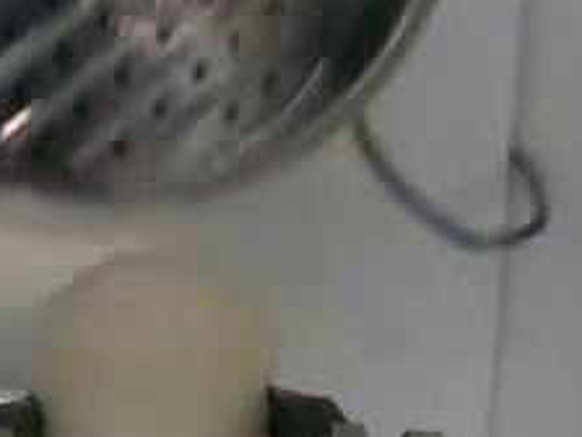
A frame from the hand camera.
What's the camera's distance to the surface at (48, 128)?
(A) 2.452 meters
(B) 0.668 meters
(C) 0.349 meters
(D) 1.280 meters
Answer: (C)
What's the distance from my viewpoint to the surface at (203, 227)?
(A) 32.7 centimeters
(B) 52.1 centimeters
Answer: (B)
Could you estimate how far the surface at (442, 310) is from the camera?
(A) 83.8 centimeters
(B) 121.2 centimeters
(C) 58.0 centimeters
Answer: (C)
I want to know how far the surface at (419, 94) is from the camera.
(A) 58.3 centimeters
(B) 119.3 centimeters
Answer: (A)
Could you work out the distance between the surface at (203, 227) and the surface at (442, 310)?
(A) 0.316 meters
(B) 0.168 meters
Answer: (B)
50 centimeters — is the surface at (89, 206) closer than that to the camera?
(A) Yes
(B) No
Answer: (A)
